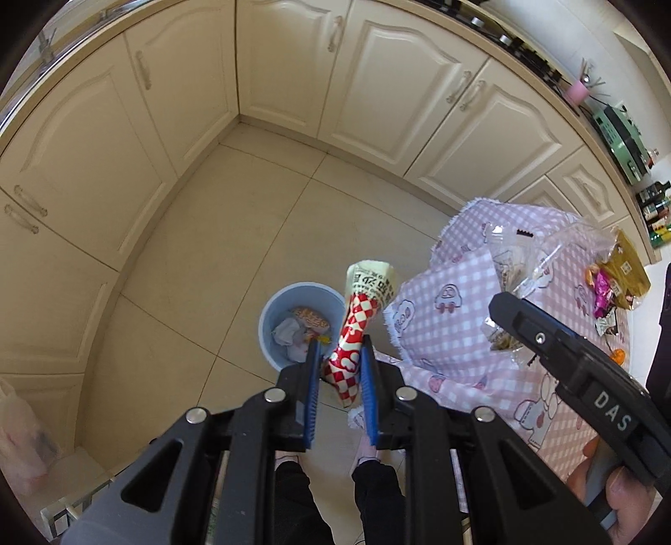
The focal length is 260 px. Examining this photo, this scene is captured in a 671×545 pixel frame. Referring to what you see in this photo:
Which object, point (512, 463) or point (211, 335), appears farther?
point (211, 335)

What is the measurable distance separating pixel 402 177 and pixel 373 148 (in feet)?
0.614

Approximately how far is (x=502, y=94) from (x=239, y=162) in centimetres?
103.5

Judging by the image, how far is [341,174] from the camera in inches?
41.71

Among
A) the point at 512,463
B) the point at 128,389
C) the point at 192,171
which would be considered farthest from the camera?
the point at 192,171

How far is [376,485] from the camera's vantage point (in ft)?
1.956

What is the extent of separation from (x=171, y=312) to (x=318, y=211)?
680 mm

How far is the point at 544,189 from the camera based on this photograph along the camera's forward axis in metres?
0.682

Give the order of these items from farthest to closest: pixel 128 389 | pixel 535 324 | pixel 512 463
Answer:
1. pixel 128 389
2. pixel 535 324
3. pixel 512 463

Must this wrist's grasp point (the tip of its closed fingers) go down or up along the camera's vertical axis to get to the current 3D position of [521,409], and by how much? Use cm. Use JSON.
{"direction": "down", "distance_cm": 11.0}

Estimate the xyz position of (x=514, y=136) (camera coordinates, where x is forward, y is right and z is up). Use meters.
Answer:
(0.585, 0.569, 0.464)

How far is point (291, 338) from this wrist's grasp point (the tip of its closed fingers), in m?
0.713

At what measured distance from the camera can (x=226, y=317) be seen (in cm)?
81.9

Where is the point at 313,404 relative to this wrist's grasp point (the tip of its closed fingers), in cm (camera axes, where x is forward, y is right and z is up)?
(-5.0, -0.8, -0.8)

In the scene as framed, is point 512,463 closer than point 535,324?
Yes

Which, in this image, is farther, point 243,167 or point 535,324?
point 243,167

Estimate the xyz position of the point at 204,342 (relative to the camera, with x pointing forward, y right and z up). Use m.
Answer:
(0.780, -0.456, -0.214)

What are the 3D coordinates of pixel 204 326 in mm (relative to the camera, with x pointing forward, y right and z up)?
(794, -459, -160)

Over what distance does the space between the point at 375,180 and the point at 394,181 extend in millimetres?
87

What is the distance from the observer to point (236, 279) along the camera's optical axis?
860mm

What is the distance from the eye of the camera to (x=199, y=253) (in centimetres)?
85.3

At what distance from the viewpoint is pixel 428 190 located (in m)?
1.026

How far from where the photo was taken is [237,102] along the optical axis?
34.65 inches

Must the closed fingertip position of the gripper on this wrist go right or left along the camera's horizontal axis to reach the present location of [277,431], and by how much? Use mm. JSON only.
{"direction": "left", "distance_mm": 18}

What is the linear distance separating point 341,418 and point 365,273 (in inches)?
32.57

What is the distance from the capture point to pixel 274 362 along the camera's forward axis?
58.6 centimetres

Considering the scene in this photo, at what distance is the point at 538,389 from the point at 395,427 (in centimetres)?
27.0
